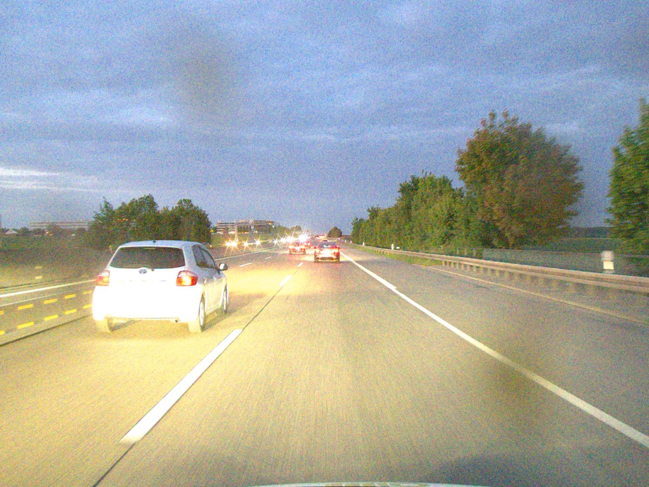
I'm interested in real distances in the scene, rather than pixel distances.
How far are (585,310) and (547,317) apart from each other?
6.17ft

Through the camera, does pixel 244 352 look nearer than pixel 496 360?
No

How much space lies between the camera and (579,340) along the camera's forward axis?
33.4 feet

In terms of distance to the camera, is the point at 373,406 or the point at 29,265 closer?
the point at 373,406

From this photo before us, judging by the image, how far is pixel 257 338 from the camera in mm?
10462

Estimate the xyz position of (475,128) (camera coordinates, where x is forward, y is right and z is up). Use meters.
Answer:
(41.55, 9.65, 7.02)

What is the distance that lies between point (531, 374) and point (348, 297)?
1092 centimetres

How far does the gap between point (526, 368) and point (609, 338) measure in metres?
3.17

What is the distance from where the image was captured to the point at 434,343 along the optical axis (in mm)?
10139

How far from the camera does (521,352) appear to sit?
909cm

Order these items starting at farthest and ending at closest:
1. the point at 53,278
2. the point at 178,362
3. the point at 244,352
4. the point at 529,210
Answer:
1. the point at 529,210
2. the point at 53,278
3. the point at 244,352
4. the point at 178,362

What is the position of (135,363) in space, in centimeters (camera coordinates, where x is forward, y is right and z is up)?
(835, -239, -144)

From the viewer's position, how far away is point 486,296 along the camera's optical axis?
18.4 metres

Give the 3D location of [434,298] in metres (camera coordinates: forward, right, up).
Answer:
(17.93, 3.03, -1.44)

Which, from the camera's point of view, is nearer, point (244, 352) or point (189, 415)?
point (189, 415)

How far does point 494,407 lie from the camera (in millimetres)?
6073

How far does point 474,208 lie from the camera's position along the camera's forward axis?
43.3 m

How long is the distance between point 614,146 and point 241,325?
29.0m

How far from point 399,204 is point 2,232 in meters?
43.3

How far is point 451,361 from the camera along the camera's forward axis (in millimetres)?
8437

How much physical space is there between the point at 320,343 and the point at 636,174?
2752cm

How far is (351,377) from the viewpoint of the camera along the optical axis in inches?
293

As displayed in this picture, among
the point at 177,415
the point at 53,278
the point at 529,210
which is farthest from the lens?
the point at 529,210
